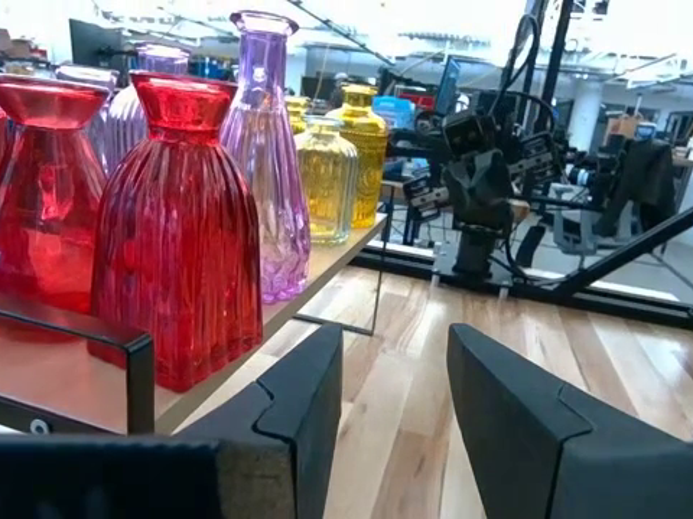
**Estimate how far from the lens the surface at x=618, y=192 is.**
roughly 251.0cm

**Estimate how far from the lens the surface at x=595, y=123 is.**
roughly 422.8cm

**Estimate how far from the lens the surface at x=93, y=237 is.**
roughly 19.4cm

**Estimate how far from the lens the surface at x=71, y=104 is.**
roughly 18.3cm

